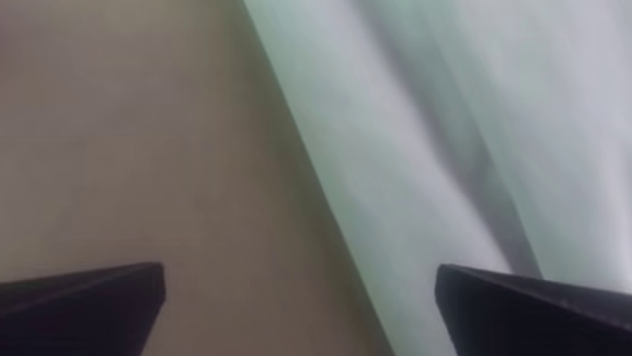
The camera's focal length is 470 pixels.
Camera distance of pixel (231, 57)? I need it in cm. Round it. 18 centimetres
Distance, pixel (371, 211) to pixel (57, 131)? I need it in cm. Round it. 14 centimetres
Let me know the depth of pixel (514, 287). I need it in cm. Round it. 8 centimetres
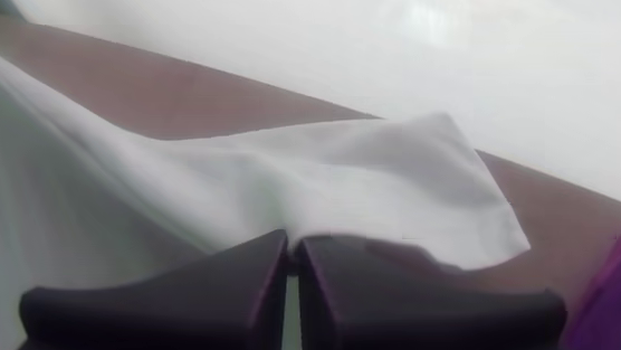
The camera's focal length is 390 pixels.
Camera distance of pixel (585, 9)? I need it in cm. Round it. 28 centimetres
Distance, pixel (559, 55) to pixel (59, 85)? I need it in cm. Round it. 53 centimetres
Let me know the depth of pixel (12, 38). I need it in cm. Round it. 39 centimetres
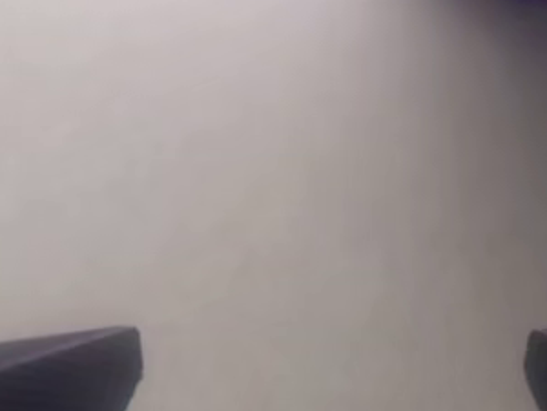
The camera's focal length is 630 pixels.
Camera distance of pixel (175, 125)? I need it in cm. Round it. 24 centimetres
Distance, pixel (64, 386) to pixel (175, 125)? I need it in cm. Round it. 16 centimetres
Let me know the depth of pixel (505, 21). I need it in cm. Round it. 26 centimetres
